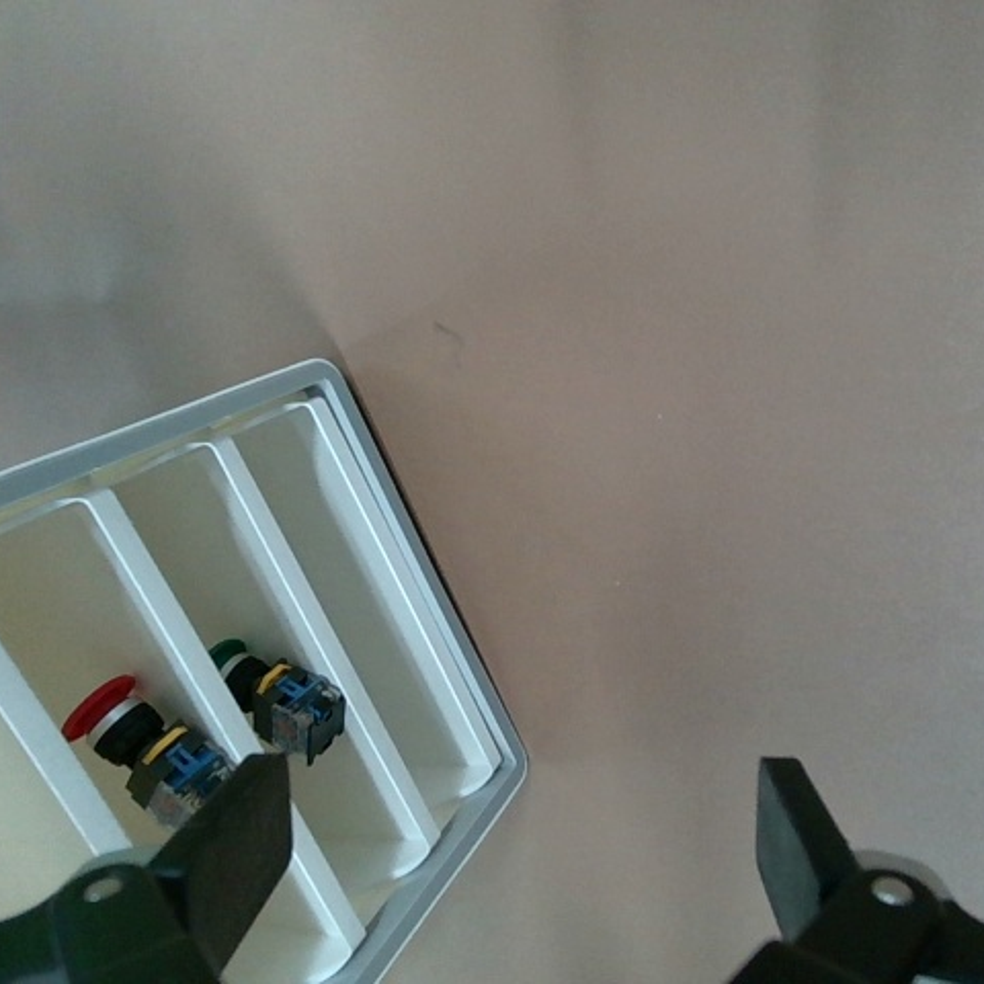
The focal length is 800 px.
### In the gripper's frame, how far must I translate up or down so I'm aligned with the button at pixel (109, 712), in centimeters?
5.4 down

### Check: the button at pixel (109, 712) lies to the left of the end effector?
Yep

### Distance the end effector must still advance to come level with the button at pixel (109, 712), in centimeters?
19.9

